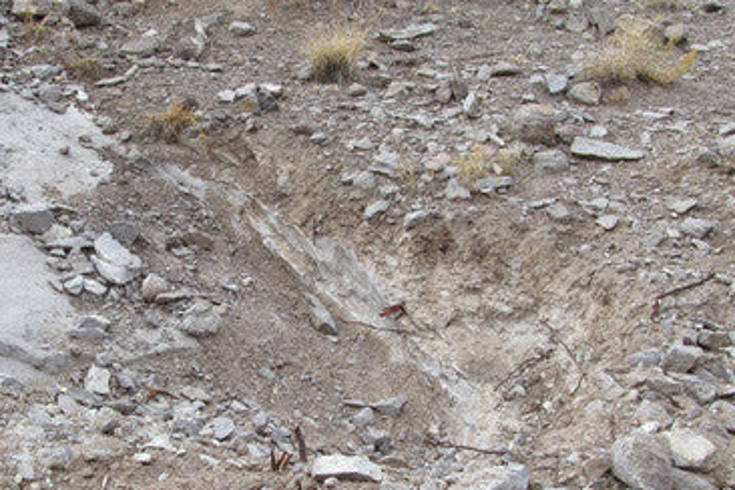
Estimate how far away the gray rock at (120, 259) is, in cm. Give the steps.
Edges: (93, 241), (138, 277)
Physical size: about 31.4 cm
Apparent size = sqrt((138 - 93)^2 + (277 - 241)^2) = 58 px
Focal length: about 790 px
Depth = focal length * physical size / apparent size = 790 * 31.4 / 58 = 427.7 cm
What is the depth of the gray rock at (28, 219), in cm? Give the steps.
Edges: (7, 219), (54, 219)
Physical size: about 25.9 cm
Apparent size = 54 - 7 = 47 px
Depth = focal length * physical size / apparent size = 790 * 25.9 / 47 = 435.3 cm
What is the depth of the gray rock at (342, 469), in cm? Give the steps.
Edges: (310, 466), (382, 470)
Physical size: about 28.4 cm
Apparent size = sqrt((382 - 310)^2 + (470 - 466)^2) = 72 px
Depth = focal length * physical size / apparent size = 790 * 28.4 / 72 = 311.6 cm
